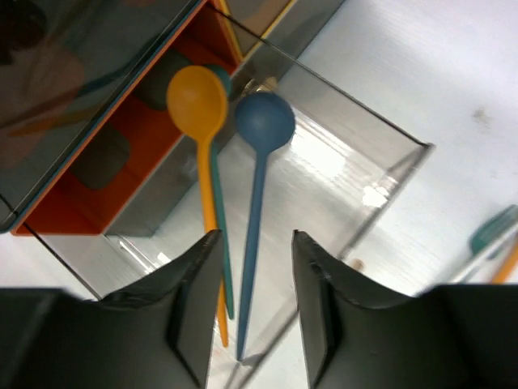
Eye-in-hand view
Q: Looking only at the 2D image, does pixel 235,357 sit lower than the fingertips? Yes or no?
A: Yes.
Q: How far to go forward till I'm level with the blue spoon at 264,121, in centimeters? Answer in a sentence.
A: Along where the gripper points, the separation between its tips and the blue spoon at 264,121 is 8.6cm.
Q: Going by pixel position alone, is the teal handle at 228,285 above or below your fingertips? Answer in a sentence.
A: The teal handle at 228,285 appears below the fingertips in the frame.
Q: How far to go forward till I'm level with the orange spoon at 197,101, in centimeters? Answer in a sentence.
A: Along where the gripper points, the separation between its tips and the orange spoon at 197,101 is 9.4cm.
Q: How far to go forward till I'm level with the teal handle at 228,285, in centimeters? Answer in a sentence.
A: Along where the gripper points, the separation between its tips and the teal handle at 228,285 is 0.7cm.
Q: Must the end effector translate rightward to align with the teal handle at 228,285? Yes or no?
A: no
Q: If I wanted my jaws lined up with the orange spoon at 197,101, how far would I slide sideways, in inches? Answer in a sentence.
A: The lateral offset of the orange spoon at 197,101 from the gripper fingertips is 1.5in to the left.
